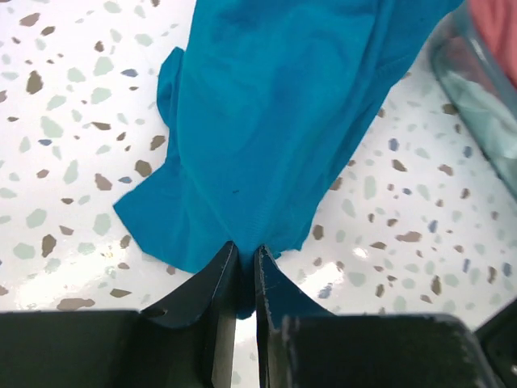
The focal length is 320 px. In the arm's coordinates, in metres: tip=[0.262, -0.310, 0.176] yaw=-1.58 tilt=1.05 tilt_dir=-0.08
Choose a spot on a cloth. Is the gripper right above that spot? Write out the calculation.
Cloth: at (494, 16)
Going straight down, the gripper lands at: (246, 248)
Gap right in the image ≈ 0.277 m
Gap up in the image ≈ 0.254 m
Image right, in the arm's axes = (cos(yaw), sin(yaw)) = (cos(-1.58), sin(-1.58)) = (-0.009, -1.000)
Image up, in the arm's axes = (-sin(yaw), cos(yaw)) = (1.000, -0.009)
Move = gap right × image right + gap up × image up = 0.277 × (-0.009, -1.000) + 0.254 × (1.000, -0.009) = (0.252, -0.279) m
Goal = tip + move = (0.262, -0.310) + (0.252, -0.279) = (0.514, -0.589) m
Length of the move = √(0.252² + (-0.279)²) = 0.376 m
Lined up (within 0.02 m)? 0.376 ≥ 0.02, so no
